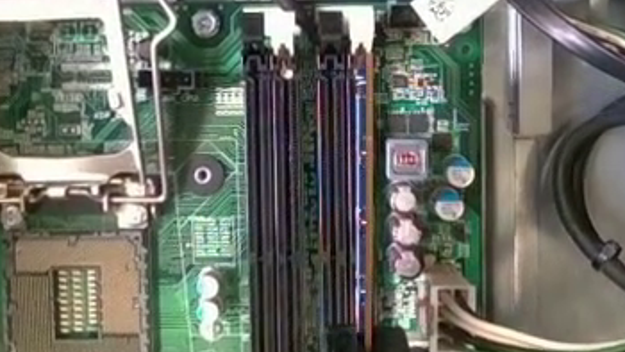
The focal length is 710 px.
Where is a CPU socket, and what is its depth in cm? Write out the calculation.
Pixel: (77, 301)
Endpoints: (11, 305), (146, 302)
Span in the image = √((146 − 11)² + (305 − 302)²) = 135 px
Real span ≈ 3.9 cm
Distance from the camera = focal length × real span ÷ span in the image = 710 × 3.9 ÷ 135 = 20.5 cm
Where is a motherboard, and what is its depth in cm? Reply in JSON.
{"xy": [190, 227], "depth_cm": 20.4}
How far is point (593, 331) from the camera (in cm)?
21.7
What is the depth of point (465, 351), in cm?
17.7
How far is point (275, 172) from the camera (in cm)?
19.9
